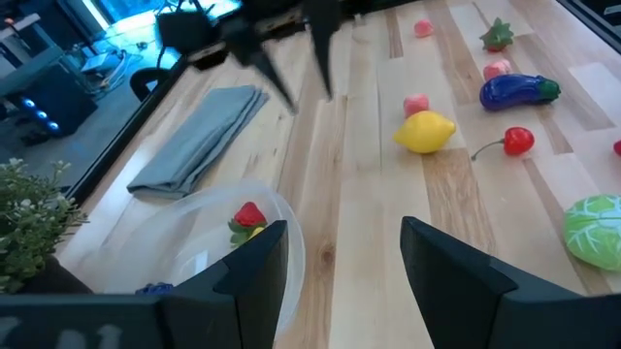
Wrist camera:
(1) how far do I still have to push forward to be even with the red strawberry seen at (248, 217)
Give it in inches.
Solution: Approximately 6.9 inches.
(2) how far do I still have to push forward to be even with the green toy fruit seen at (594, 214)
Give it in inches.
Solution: Approximately 3.7 inches.
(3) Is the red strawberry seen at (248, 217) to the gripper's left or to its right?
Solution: The red strawberry seen at (248, 217)? left.
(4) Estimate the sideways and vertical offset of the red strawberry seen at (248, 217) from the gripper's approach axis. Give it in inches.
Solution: To line the gripper up with the red strawberry seen at (248, 217) in its own frame, it should move 2.9 inches to the left and 3.3 inches down.
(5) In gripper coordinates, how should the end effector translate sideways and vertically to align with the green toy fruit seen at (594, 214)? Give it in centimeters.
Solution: Shift 17.9 centimeters to the right and 4.0 centimeters down.
